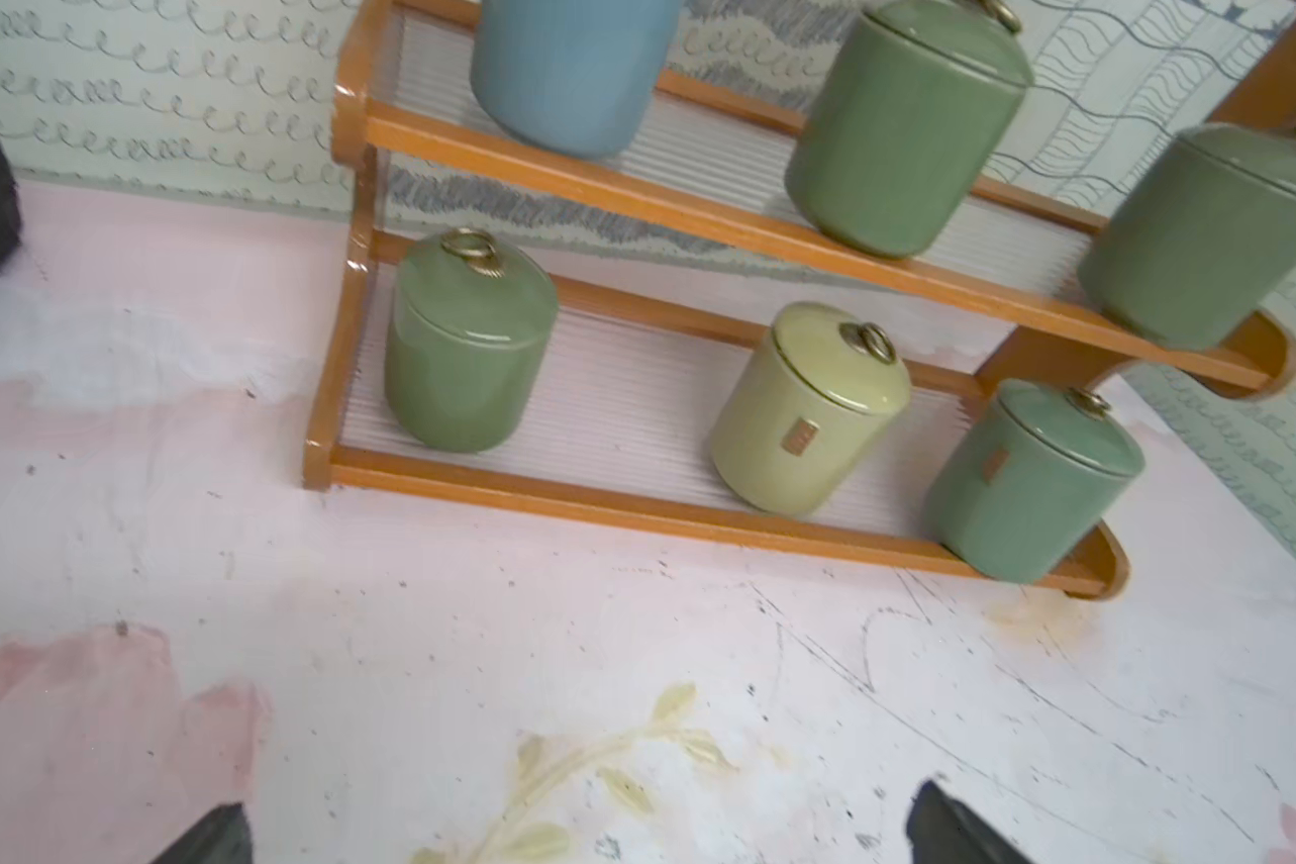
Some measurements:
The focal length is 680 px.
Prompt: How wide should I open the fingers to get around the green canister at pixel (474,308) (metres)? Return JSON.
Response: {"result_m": 0.068}

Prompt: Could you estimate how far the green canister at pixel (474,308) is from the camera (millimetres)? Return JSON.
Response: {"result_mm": 295}

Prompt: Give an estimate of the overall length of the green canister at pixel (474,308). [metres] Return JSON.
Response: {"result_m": 0.096}

